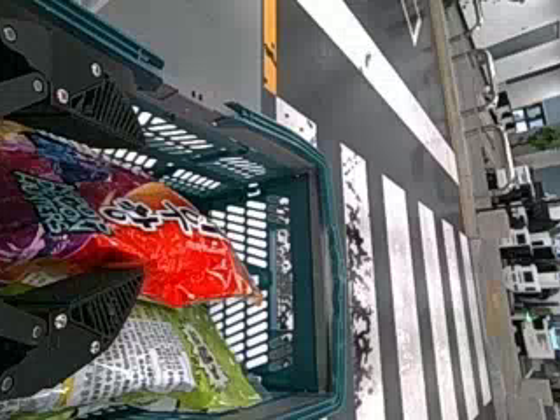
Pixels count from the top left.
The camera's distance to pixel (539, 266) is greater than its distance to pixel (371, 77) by 467 centimetres.
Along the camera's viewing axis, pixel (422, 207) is 393 centimetres out.
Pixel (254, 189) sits 36 centimetres from the camera.
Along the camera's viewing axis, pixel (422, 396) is 299 centimetres out.
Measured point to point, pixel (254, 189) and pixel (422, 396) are 323 centimetres apart.
